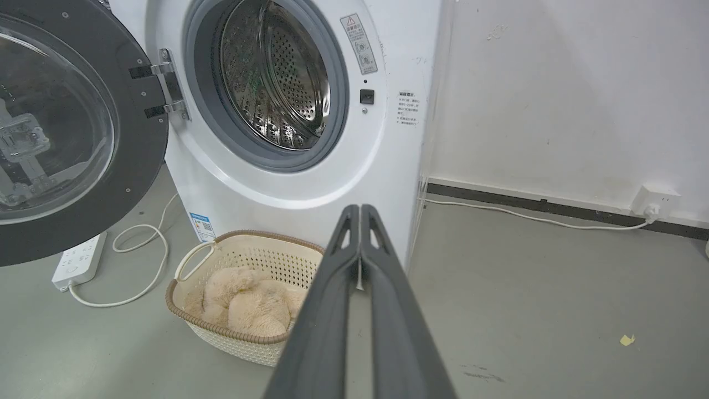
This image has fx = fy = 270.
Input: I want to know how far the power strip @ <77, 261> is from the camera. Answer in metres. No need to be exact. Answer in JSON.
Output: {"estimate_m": 0.76}
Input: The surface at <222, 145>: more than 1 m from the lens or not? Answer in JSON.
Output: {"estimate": false}
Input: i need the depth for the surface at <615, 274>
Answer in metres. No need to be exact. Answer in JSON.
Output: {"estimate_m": 0.72}
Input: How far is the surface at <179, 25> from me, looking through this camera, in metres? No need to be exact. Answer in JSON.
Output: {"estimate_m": 0.48}
